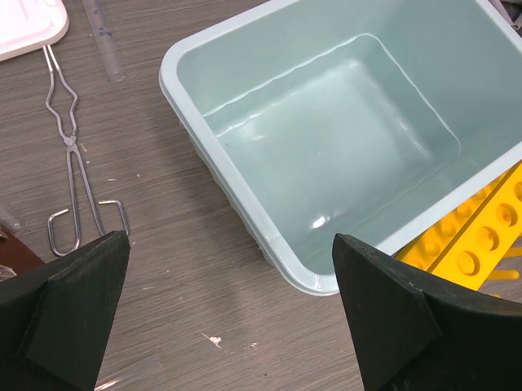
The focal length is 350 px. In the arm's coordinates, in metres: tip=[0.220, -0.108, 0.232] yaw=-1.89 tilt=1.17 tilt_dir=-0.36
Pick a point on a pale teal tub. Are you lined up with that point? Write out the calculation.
Pale teal tub: at (361, 106)
Where the gripper would land, going straight down: (208, 276)
Gap right in the image ≈ 0.183 m
Gap up in the image ≈ 0.205 m
Image right, in the arm's axes = (cos(yaw), sin(yaw)) = (cos(-1.89), sin(-1.89)) = (-0.314, -0.949)
Image up, in the arm's axes = (-sin(yaw), cos(yaw)) = (0.949, -0.314)
Move = gap right × image right + gap up × image up = 0.183 × (-0.314, -0.949) + 0.205 × (0.949, -0.314) = (0.137, -0.238) m
New position = tip + move = (0.220, -0.108) + (0.137, -0.238) = (0.357, -0.346) m
Length of the move = √(0.137² + (-0.238)²) = 0.275 m
Lined up (within 0.02 m)? 0.275 ≥ 0.02, so no
